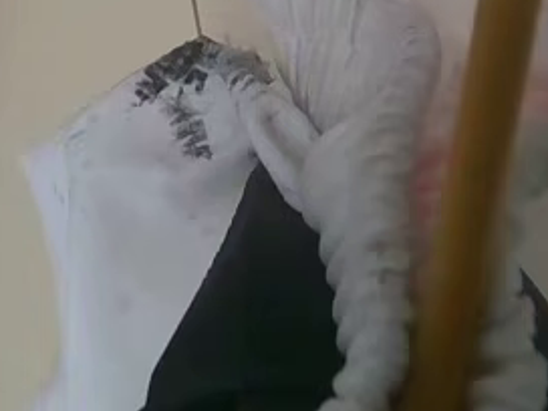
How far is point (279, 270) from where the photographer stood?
0.221 ft

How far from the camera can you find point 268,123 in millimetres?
76

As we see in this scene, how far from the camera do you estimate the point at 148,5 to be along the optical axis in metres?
0.301

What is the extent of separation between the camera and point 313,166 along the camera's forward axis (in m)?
0.069

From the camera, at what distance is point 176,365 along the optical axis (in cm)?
6.6

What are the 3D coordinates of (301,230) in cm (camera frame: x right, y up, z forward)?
(0.2, -0.2, 6.9)

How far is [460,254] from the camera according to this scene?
66 mm

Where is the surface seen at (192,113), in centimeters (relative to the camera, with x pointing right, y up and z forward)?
(-1.1, 1.3, 10.9)

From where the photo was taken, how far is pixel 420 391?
6.7cm

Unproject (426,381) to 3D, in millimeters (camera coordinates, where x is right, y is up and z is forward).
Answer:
(13, -14, 67)

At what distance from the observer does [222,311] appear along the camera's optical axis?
0.218 ft

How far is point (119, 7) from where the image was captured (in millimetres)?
312
